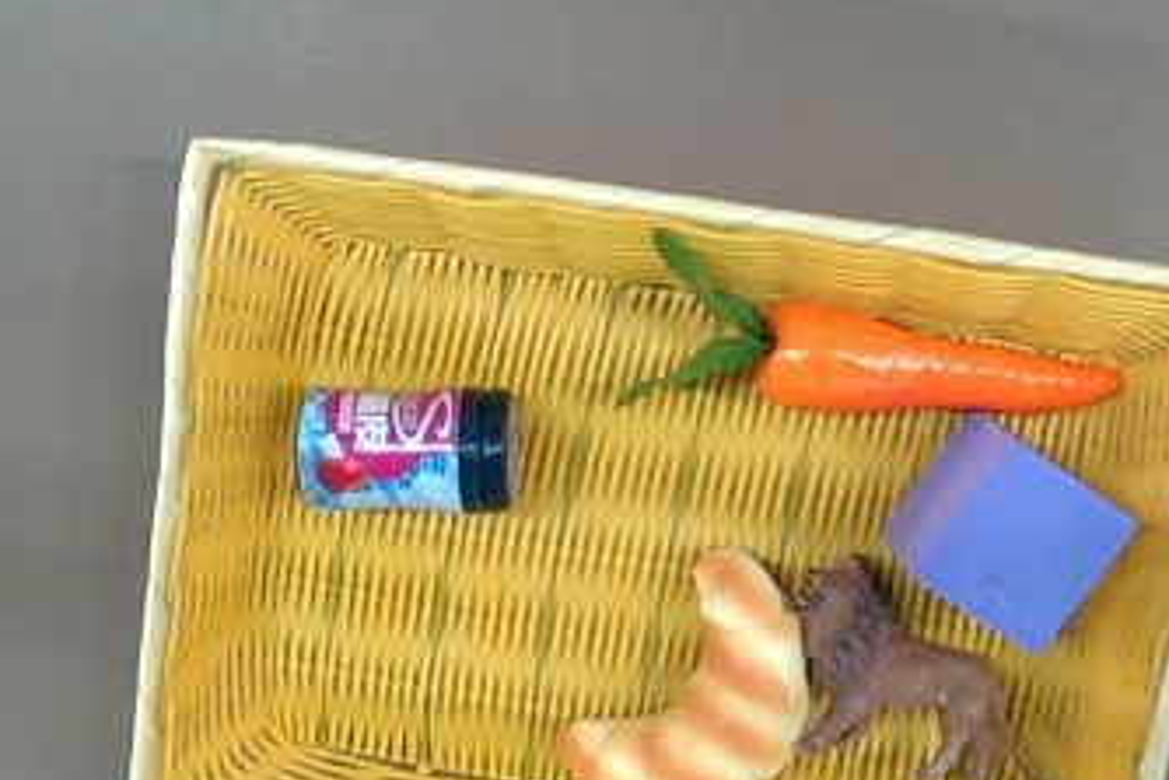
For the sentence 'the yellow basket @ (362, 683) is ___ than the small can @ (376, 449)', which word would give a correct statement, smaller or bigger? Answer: bigger
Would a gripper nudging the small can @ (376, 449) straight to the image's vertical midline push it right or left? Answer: right
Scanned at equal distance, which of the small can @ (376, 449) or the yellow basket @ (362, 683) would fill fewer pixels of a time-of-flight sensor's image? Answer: the small can
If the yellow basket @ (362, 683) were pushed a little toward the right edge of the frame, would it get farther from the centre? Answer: no
